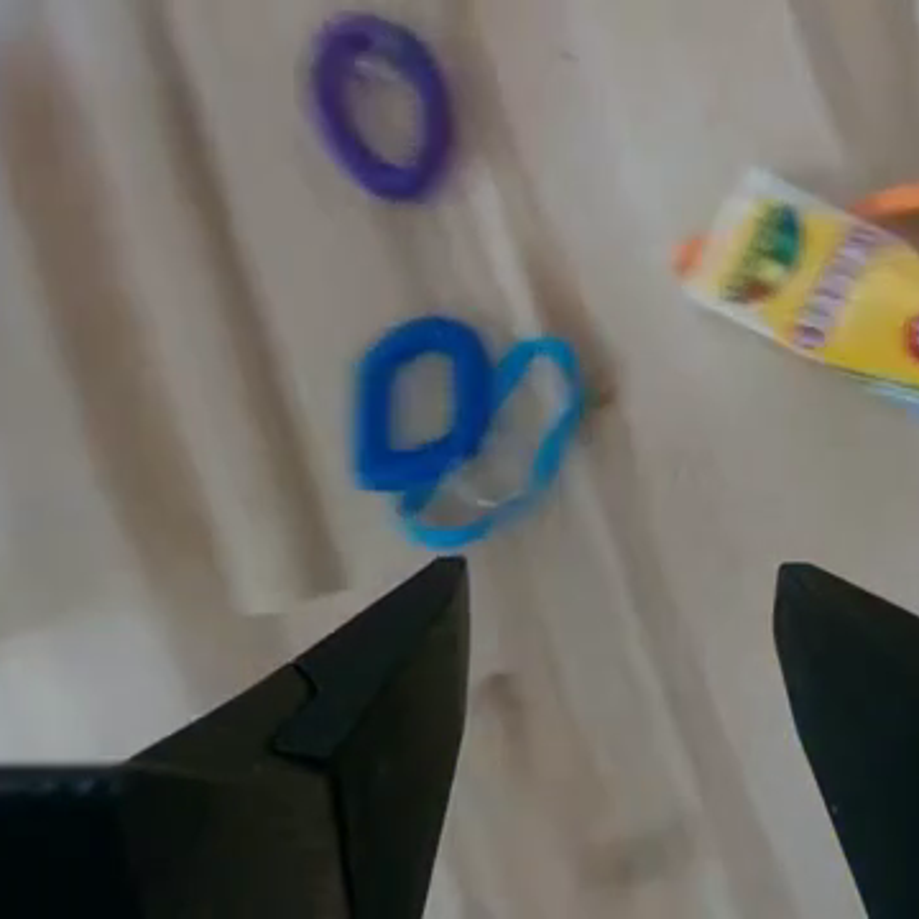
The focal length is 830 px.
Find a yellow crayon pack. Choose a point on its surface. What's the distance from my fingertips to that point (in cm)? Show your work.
Where the fingertips would meet: pixel (621, 610), depth ≈ 11.0 cm
Yellow crayon pack: pixel (797, 269), depth ≈ 20.9 cm
Ahead = object depth − fingertip depth = 20.9 − 11.0 = 9.9 cm
Right of the fingertips ≈ 5.4 cm
Down from the fingertips ≈ -6.9 cm
Distance = √(ahead² + right² + down²) = √(9.9² + 5.4² + (-6.9)²) = 13.2 cm
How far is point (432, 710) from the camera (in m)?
0.086
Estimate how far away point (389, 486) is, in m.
0.260
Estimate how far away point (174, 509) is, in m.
0.285
